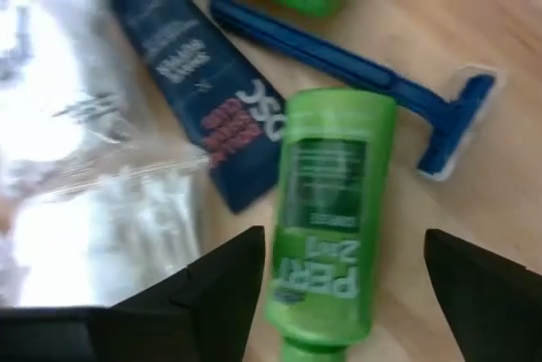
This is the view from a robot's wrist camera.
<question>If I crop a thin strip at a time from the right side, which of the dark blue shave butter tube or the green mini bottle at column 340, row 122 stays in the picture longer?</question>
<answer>the dark blue shave butter tube</answer>
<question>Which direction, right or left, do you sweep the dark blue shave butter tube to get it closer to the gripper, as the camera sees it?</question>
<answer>right</answer>
